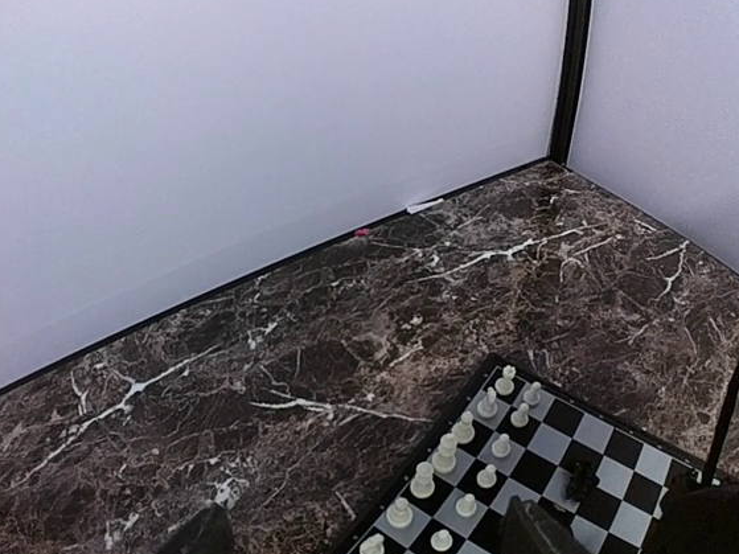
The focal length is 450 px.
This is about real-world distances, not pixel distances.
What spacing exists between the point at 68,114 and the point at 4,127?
0.066m

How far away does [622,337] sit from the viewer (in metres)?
0.452

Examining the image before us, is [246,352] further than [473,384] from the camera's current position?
Yes

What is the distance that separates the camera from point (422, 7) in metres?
0.507

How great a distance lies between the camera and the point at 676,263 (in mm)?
544

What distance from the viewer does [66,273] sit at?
0.428 meters

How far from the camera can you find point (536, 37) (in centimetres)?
64.1

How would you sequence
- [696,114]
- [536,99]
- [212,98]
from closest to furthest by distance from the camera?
[212,98] → [696,114] → [536,99]

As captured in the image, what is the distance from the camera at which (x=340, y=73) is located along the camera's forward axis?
0.501m

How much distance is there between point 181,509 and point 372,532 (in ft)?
0.536

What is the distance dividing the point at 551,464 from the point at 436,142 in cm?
47.5

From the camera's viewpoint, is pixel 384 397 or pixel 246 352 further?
pixel 246 352

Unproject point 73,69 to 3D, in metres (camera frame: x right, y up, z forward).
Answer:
(-0.274, 0.197, 0.331)

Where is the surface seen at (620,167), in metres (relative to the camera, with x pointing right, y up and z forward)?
(0.459, 0.202, 0.729)

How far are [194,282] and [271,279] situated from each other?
99 millimetres

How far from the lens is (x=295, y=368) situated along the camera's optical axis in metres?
0.444

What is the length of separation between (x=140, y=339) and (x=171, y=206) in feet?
0.513

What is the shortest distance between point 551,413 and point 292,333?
0.901 feet

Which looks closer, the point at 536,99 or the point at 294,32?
the point at 294,32

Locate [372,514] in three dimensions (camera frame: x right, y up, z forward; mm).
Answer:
(3, -179, 311)

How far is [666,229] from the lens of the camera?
1.992ft

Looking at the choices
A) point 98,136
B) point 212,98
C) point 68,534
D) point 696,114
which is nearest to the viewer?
point 68,534

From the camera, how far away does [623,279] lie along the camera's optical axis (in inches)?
20.65
